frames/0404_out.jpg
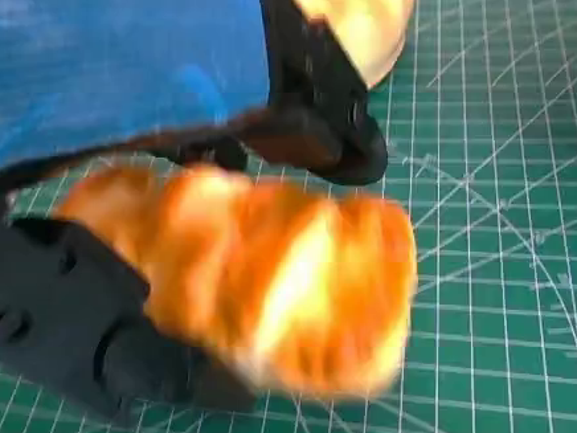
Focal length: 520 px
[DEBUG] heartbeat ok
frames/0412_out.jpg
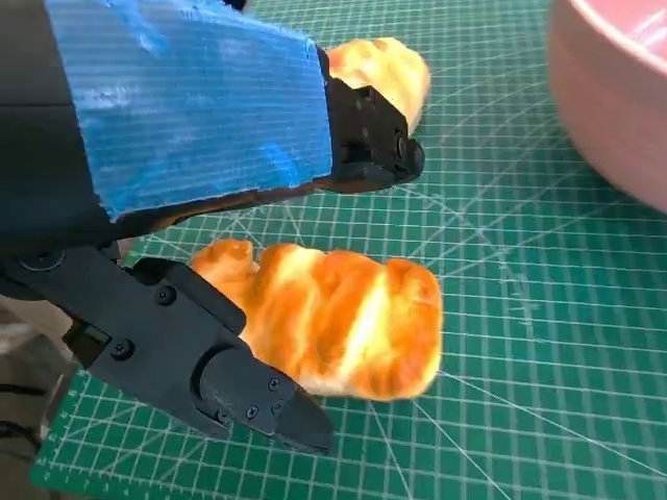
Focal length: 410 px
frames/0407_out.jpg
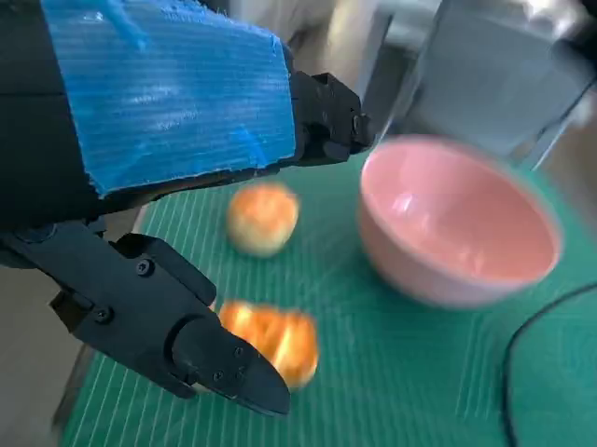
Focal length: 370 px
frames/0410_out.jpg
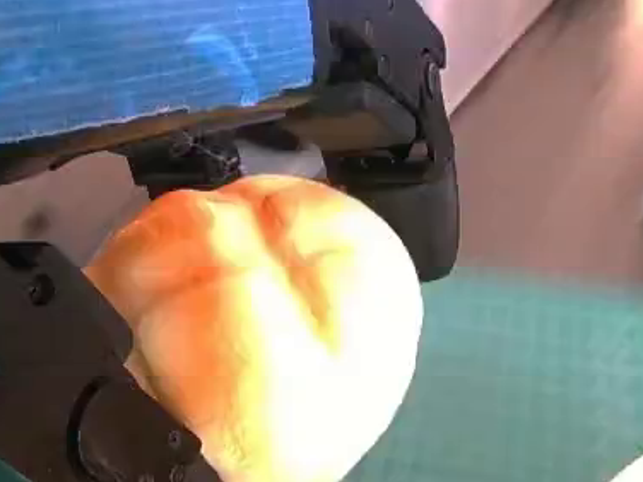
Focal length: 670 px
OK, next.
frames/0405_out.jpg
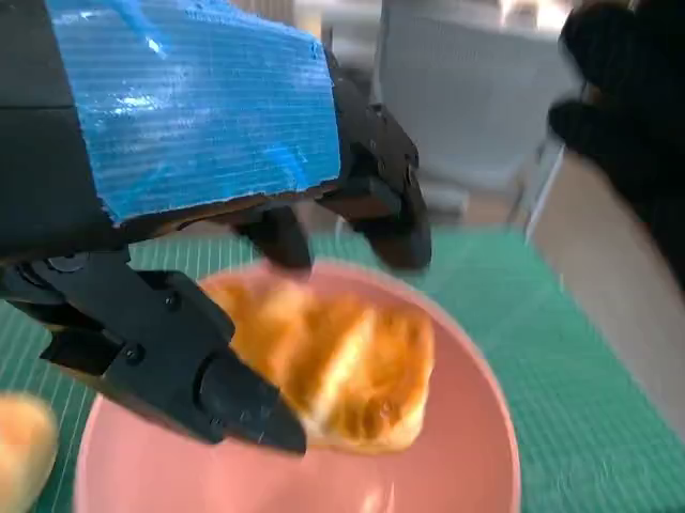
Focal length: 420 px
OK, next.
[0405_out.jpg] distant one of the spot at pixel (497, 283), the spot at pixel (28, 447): spot at pixel (497, 283)
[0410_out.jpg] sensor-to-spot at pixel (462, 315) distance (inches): 13.5
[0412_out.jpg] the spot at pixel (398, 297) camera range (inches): 5.9
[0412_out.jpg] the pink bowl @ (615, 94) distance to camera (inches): 5.7
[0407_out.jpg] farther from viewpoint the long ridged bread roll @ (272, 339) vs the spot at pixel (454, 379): spot at pixel (454, 379)
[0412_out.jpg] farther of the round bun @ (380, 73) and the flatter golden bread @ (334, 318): round bun
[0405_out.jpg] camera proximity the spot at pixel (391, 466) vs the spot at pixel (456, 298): spot at pixel (391, 466)
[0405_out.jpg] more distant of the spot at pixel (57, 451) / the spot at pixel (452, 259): spot at pixel (452, 259)
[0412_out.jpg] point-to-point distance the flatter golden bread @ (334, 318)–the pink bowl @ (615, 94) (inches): 5.1
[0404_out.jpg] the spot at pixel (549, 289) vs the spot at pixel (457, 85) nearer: spot at pixel (549, 289)
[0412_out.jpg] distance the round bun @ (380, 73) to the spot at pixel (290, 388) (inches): 7.0
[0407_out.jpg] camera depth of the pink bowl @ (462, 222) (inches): 16.5
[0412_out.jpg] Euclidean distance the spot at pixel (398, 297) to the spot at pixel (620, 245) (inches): 4.9
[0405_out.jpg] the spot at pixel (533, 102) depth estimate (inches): 42.2
